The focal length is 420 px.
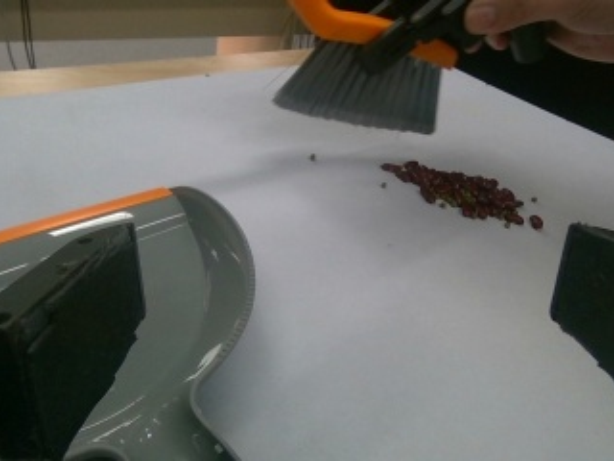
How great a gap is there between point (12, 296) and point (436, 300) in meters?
0.222

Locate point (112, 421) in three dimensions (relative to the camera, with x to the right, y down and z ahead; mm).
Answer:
(-74, 72, 156)

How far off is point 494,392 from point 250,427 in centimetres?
11.9

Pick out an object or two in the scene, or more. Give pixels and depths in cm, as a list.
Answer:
- orange lip [39,227]: 22.6 cm

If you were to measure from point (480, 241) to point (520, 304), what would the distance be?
0.191 ft

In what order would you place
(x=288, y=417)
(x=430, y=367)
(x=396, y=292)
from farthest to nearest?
(x=396, y=292) → (x=430, y=367) → (x=288, y=417)

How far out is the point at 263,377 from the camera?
186 mm

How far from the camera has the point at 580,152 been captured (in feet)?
1.557

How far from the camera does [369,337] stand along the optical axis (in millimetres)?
215

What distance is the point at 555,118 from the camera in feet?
1.821

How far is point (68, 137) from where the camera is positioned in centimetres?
30.3

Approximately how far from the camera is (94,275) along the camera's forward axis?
0.071 metres

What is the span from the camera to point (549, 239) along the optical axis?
0.320 m

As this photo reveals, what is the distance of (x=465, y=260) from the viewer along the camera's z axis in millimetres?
279

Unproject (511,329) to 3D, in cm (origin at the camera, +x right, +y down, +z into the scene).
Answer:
(11.7, 5.7, 23.8)

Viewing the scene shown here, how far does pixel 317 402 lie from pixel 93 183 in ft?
0.645

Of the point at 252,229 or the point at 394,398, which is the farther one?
the point at 252,229

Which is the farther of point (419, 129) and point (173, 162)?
point (419, 129)
